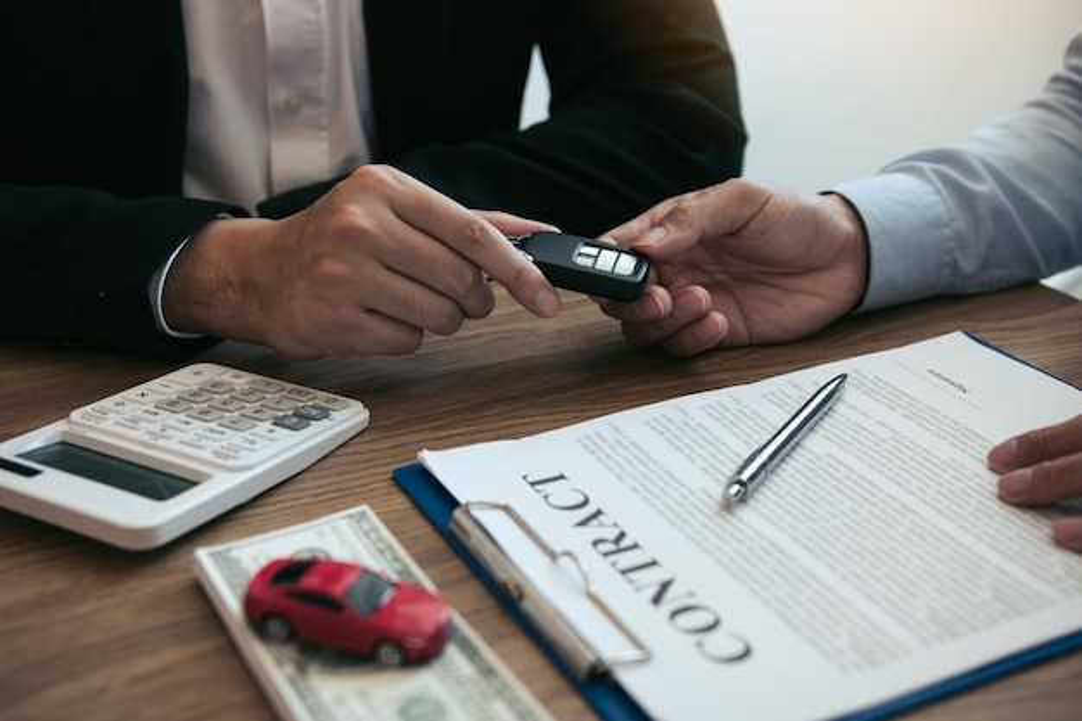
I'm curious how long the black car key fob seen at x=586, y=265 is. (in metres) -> 0.072 m
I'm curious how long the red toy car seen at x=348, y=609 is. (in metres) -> 0.077 m
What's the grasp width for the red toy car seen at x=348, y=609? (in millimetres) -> 32 mm
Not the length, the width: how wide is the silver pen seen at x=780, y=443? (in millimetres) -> 9 mm
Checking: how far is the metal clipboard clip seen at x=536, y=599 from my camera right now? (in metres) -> 0.638 m
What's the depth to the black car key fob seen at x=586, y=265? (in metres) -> 0.813 m
